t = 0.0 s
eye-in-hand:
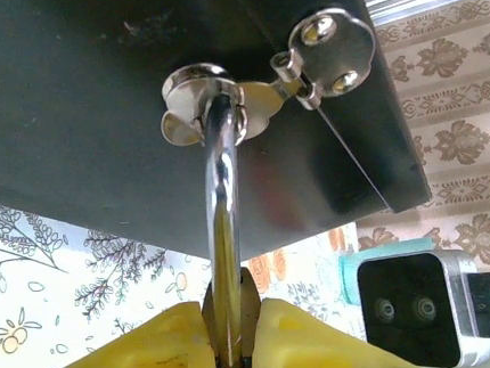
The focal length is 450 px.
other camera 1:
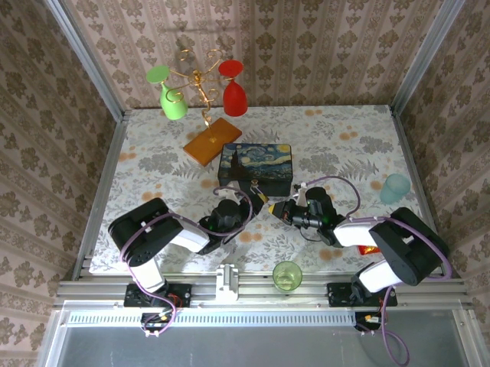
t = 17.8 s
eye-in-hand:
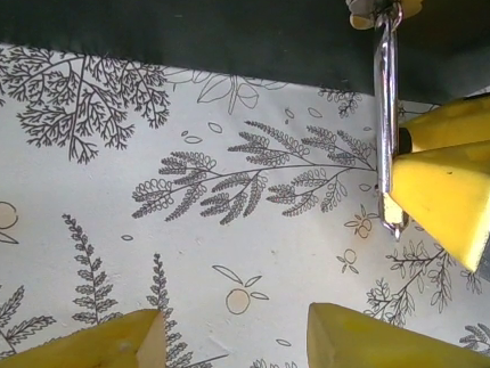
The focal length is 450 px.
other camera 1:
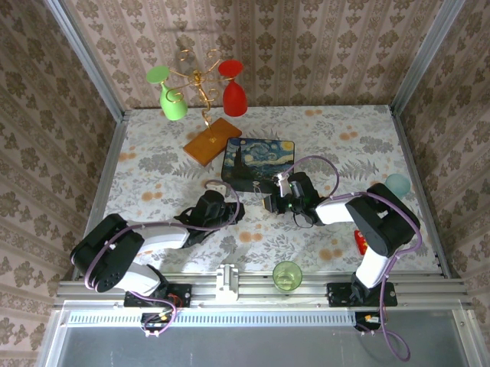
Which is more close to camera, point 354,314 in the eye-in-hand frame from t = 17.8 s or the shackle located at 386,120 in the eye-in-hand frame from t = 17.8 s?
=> point 354,314 in the eye-in-hand frame from t = 17.8 s
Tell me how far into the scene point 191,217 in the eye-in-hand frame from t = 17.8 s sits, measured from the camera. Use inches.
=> 5.5 inches
